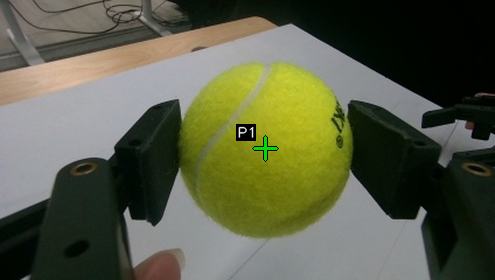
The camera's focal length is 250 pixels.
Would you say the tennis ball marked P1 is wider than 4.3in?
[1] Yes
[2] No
2

